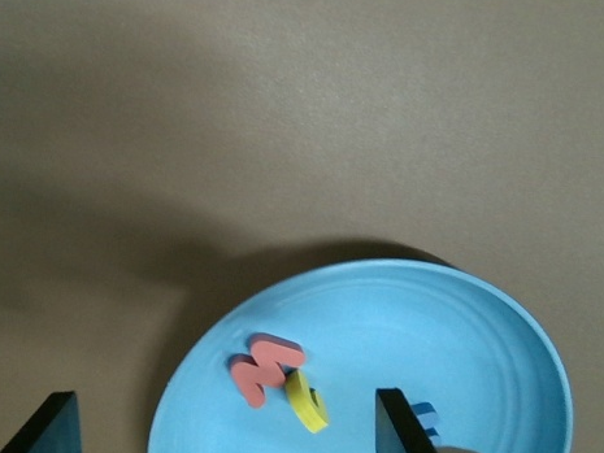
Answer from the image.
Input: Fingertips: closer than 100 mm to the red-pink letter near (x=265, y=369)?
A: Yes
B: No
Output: A: Yes
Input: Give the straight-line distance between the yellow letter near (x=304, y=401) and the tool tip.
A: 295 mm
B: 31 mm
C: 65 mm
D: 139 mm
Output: C: 65 mm
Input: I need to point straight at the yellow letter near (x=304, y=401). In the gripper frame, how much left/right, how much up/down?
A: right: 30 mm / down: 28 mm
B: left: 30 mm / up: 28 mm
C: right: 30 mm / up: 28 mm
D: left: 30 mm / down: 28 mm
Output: A: right: 30 mm / down: 28 mm
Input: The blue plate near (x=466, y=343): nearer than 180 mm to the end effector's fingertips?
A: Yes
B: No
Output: A: Yes
